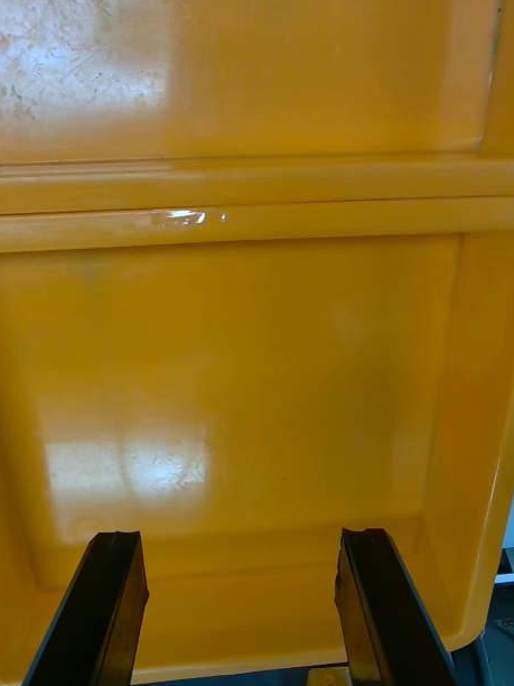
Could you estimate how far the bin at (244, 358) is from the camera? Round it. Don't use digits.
twenty-eight centimetres
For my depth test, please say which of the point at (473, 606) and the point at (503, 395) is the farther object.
the point at (473, 606)
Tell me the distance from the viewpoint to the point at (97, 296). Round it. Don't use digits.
twenty-six centimetres
